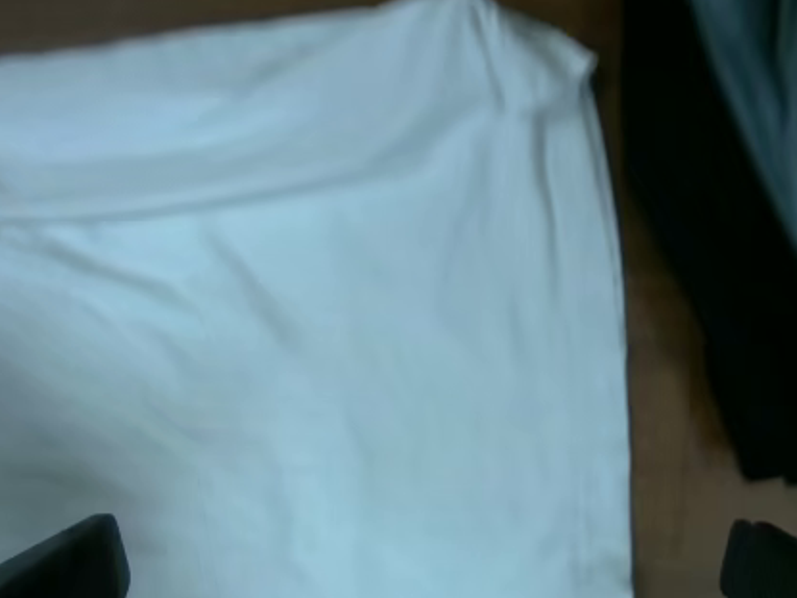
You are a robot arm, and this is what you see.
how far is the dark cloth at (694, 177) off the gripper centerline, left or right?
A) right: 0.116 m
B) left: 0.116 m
A
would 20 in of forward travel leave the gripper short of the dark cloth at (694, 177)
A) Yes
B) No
B
